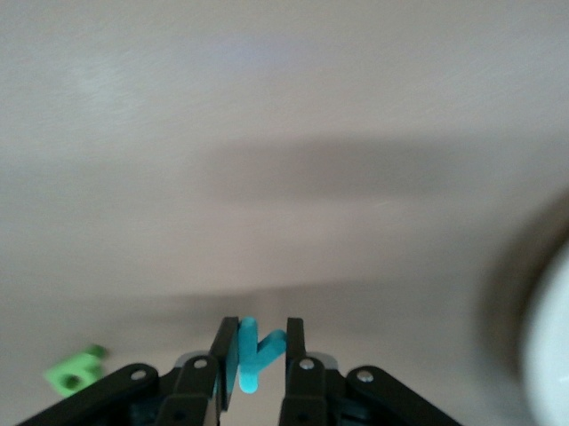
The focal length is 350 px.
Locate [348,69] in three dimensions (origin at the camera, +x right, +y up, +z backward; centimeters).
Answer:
(3.0, 7.0, -16.6)

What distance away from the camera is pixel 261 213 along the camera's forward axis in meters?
0.183

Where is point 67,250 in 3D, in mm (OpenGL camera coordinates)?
(-119, -20, -184)

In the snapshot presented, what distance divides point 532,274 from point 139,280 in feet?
0.731

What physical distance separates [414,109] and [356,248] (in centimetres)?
7.8

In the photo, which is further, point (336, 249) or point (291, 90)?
point (336, 249)

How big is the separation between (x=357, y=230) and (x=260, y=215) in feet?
0.175

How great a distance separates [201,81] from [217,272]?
0.099 metres

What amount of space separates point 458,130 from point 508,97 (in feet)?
0.097

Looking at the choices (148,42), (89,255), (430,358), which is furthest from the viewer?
(430,358)

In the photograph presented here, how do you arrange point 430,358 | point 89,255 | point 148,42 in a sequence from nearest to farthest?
point 148,42 < point 89,255 < point 430,358

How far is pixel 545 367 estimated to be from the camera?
0.617 feet

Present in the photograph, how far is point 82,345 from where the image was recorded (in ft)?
0.652

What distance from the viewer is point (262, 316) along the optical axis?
198 mm

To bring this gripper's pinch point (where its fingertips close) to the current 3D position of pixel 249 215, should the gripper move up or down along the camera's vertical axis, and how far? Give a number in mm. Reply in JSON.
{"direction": "up", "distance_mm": 59}

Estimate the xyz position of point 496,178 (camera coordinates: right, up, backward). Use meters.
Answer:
(0.112, 0.019, -0.182)

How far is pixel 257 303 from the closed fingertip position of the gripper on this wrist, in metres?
0.033

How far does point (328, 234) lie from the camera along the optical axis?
0.612 ft

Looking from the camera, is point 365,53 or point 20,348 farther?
point 20,348

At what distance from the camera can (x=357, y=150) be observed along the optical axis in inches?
6.93

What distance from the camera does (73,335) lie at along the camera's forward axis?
0.646ft

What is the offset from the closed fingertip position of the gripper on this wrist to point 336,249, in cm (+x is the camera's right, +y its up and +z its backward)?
(3.8, 4.0, -2.5)

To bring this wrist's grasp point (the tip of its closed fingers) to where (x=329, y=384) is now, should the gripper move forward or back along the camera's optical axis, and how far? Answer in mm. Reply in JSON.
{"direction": "back", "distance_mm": 51}

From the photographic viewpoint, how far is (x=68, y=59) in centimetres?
16.2

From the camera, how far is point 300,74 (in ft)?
0.546
